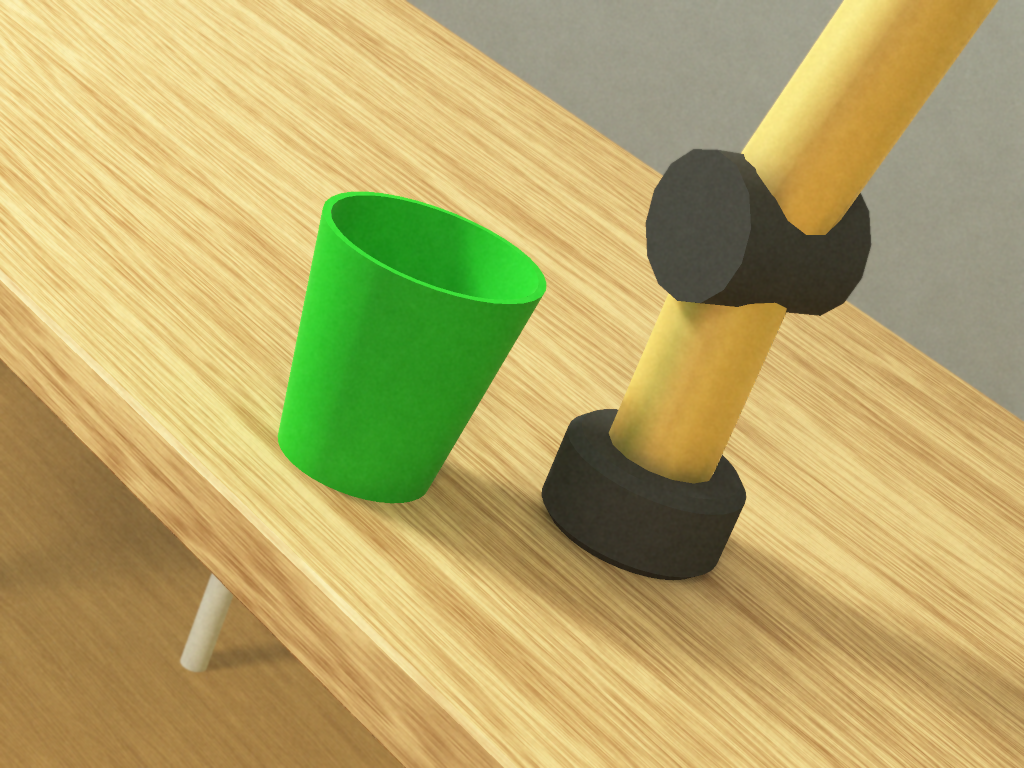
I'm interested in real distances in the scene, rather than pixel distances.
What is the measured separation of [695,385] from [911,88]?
0.131 metres

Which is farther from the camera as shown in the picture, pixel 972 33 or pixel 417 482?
pixel 417 482

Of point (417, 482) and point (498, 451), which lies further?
point (498, 451)

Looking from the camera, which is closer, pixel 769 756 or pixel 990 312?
pixel 769 756

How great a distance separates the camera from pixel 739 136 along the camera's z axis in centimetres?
397.4

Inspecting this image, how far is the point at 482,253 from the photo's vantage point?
0.824m

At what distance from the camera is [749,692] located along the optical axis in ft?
2.536

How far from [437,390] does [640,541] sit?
9.7 centimetres

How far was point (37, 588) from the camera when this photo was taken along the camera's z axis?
92.36 inches

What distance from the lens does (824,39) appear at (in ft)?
2.487

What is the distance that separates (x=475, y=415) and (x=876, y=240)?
309.4cm

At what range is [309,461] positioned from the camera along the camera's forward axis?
2.610ft

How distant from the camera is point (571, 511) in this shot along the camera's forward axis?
0.822 meters

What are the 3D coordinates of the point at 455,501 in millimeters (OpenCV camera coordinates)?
(-20, 42, 822)

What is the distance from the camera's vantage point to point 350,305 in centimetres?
76.5

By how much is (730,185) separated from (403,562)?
0.169 meters

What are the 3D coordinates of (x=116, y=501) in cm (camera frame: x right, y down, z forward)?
(-44.6, 13.2, 256.8)

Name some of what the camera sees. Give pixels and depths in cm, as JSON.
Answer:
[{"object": "cup", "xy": [398, 341], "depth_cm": 76.3}]
